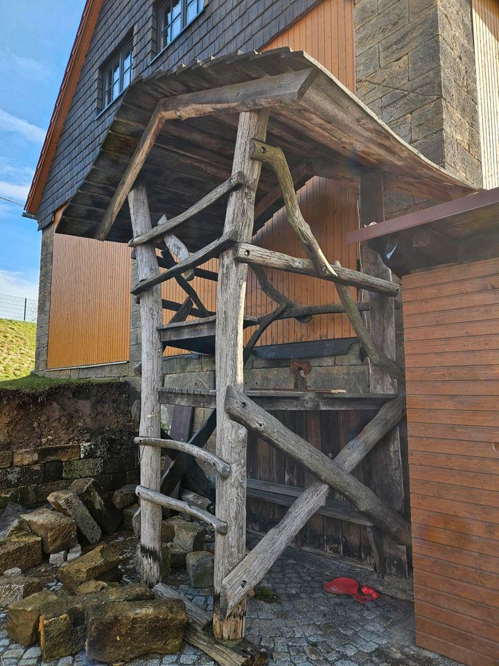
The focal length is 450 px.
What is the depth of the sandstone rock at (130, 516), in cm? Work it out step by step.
Endpoints: (135, 504), (133, 532)
Real size: about 32.5 cm
Size in the image = sqrt((135 - 133)^2 + (532 - 504)^2) = 28 px
Depth = focal length * real size / size in the image = 450 * 32.5 / 28 = 522.3 cm
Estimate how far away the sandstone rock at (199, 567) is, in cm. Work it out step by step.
Endpoints: (200, 551), (200, 589)
Real size: about 33.0 cm
Size in the image = 589 - 551 = 38 px
Depth = focal length * real size / size in the image = 450 * 33.0 / 38 = 390.8 cm
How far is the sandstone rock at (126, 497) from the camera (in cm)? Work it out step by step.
Endpoints: (124, 486), (124, 509)
Real size: about 28.2 cm
Size in the image = 509 - 486 = 23 px
Depth = focal length * real size / size in the image = 450 * 28.2 / 23 = 551.7 cm
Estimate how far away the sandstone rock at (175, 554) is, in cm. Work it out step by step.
Endpoints: (174, 544), (174, 569)
Real size: about 23.6 cm
Size in the image = 569 - 544 = 25 px
Depth = focal length * real size / size in the image = 450 * 23.6 / 25 = 424.8 cm
